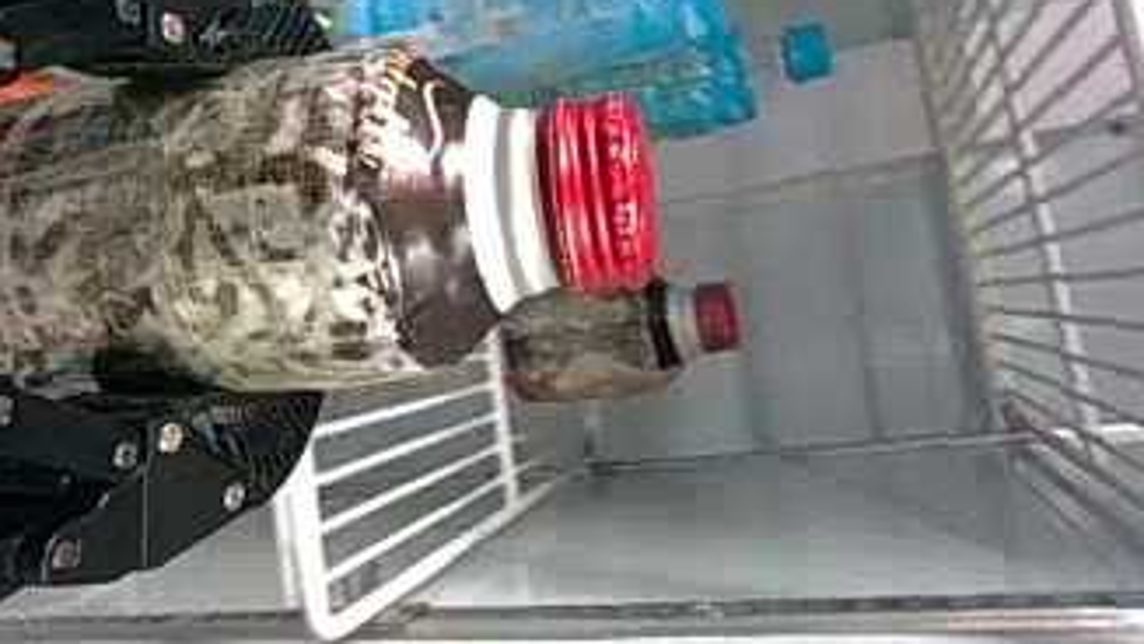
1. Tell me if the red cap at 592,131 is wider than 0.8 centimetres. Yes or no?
Yes
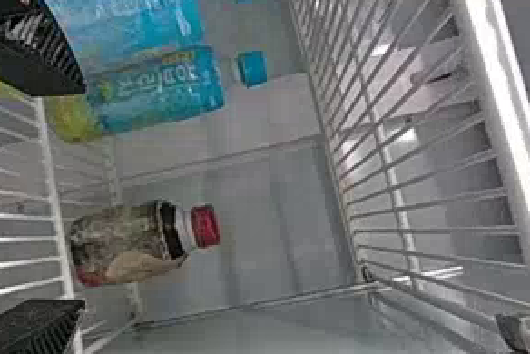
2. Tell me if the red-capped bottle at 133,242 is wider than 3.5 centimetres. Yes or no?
Yes
